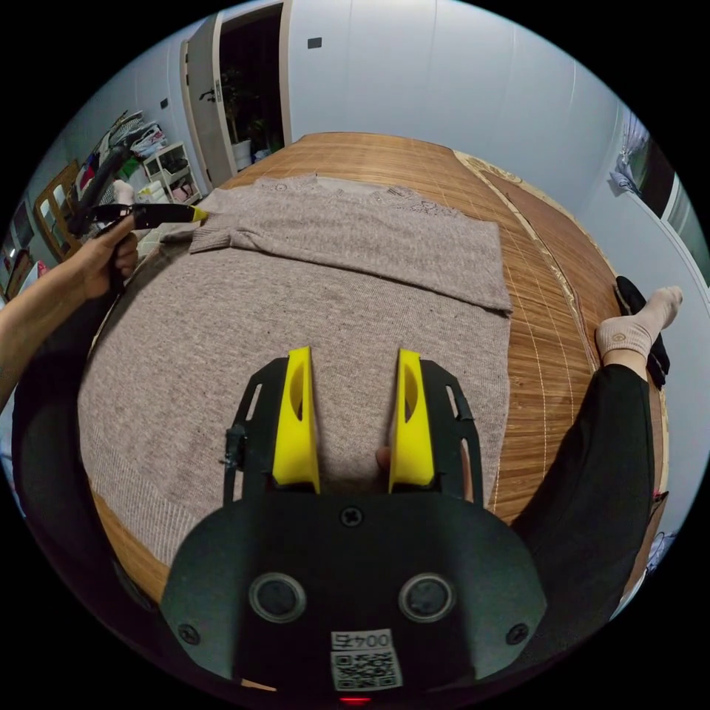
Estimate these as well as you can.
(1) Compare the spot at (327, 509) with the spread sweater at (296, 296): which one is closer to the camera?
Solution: The spot at (327, 509)
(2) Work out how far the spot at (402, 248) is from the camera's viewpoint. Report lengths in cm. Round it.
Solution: 22 centimeters
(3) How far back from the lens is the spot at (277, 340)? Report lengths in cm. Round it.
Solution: 17 centimeters
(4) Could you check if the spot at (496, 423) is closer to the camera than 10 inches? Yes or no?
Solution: Yes
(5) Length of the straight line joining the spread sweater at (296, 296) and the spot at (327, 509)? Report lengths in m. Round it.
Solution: 0.18 meters
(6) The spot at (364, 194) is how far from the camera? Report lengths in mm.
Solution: 291 millimeters
